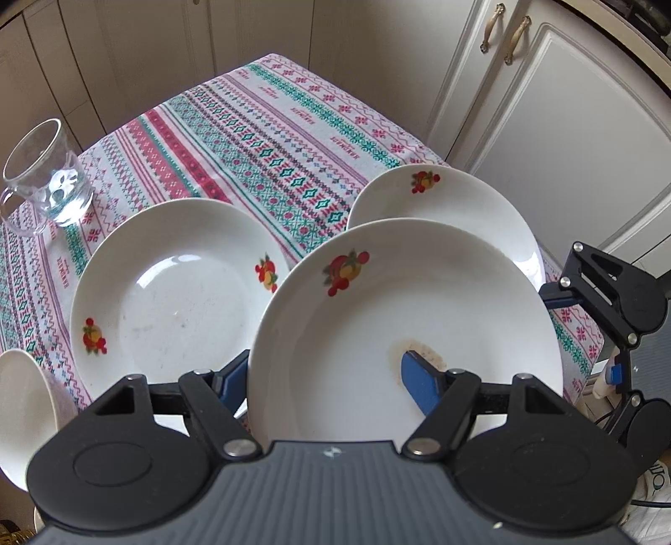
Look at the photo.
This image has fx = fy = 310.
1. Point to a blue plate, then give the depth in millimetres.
No blue plate in view.
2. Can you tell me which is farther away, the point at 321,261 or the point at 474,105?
point at 474,105
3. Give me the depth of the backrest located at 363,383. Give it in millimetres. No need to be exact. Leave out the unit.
Not in frame.
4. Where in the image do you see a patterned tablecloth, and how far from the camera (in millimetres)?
260,138, 302 millimetres
